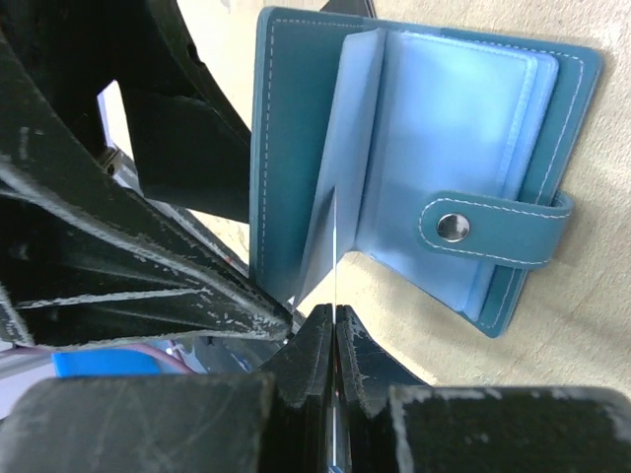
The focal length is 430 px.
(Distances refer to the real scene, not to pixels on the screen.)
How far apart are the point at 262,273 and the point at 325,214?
3.6 centimetres

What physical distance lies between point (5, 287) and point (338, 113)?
0.105 m

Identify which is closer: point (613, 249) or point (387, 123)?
point (613, 249)

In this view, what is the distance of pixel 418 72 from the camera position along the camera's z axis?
0.154 m

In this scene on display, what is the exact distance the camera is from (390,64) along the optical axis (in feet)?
0.520

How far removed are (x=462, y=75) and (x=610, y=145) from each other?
5.2 centimetres

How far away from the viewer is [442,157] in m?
0.156

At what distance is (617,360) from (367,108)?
0.120m

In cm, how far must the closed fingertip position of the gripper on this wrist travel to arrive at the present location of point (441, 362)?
7.3

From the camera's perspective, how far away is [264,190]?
133mm

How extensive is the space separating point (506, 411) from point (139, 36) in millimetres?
151

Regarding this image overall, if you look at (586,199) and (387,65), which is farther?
(387,65)

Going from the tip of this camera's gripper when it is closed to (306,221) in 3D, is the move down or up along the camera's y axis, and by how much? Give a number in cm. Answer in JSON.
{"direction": "up", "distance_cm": 3.4}

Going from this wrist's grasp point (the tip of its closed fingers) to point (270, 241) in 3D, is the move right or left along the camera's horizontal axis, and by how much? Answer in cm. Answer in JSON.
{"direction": "left", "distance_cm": 2.1}

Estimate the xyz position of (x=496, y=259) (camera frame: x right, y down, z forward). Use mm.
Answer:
(59, 8, 137)

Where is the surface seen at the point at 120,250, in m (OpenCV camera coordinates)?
(-0.054, 0.004, 0.121)

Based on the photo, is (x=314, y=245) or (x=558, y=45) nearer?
(x=558, y=45)

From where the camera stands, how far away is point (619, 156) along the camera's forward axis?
0.387 ft

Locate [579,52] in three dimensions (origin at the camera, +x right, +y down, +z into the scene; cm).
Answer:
(7.4, -5.2, 11.6)

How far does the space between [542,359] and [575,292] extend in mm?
31

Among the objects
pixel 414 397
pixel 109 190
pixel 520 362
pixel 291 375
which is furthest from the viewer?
pixel 520 362

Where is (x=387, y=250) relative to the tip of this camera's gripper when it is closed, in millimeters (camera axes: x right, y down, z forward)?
(24, -22, 37)

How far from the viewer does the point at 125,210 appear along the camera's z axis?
10.8 centimetres

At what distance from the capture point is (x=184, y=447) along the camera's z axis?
0.030m

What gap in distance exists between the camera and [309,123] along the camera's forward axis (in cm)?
13.6

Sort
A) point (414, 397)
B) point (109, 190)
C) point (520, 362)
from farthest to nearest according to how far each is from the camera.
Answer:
point (520, 362)
point (109, 190)
point (414, 397)

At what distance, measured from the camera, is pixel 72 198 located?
97mm
